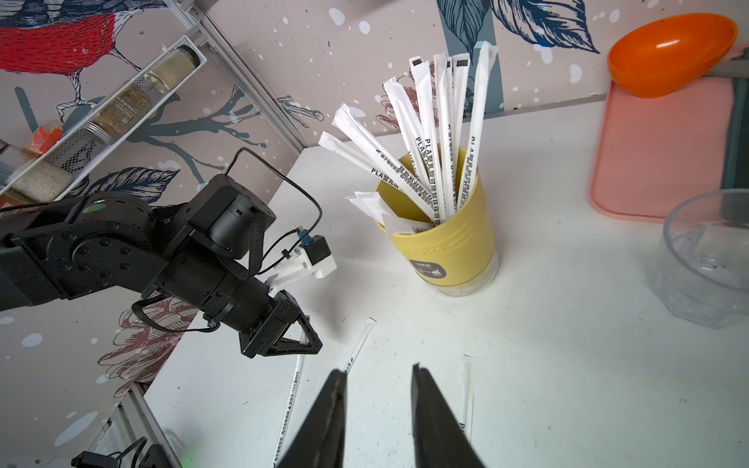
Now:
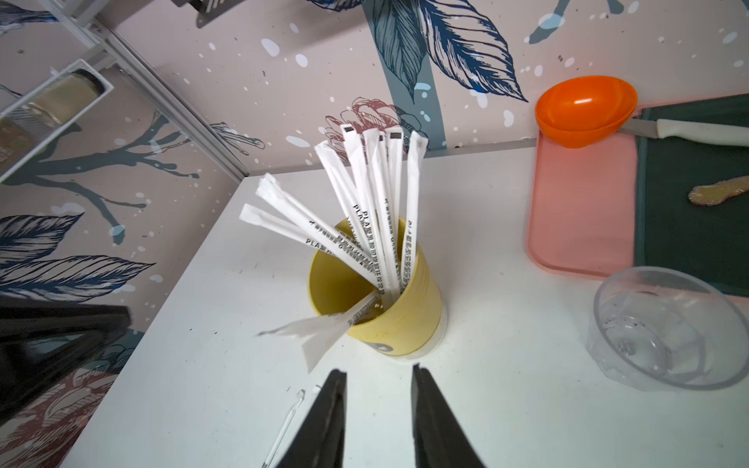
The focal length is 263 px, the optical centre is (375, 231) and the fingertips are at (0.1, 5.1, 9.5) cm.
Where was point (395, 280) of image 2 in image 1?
[452, 210]
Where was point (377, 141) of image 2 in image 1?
[445, 67]
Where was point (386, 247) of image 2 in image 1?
[445, 175]
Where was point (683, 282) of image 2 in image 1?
out of view
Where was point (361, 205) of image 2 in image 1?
[424, 135]
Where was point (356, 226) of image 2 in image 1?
[416, 160]
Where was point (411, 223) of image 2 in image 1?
[475, 139]
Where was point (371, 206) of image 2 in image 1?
[433, 135]
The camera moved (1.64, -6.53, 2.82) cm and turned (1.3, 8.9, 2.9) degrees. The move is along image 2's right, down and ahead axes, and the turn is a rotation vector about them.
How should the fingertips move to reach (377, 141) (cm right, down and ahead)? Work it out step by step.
Same point in image 1: (445, 67)
Lens distortion: small, but non-square pixels can throw off triangulation
Depth by eye: about 22.0 cm
Right of the camera: about 0.1 cm
Down from the camera: about -7.0 cm
From the fingertips = (right, down, depth) - fingertips = (0.1, -7.0, 22.0) - (0.1, 5.1, 9.5) = (0.0, -12.1, 12.5) cm
Between the fingers? no
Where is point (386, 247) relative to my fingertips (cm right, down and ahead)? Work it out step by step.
Same point in image 1: (445, 175)
Lens distortion: small, but non-square pixels can throw off triangulation
Depth by eye: about 25.6 cm
Right of the camera: about 1.0 cm
Down from the camera: about 1.4 cm
From the fingertips = (right, down, depth) - fingertips = (1.0, 1.4, 25.6) - (0.1, 5.1, 9.5) = (0.9, -3.7, 16.1) cm
Between the fingers? no
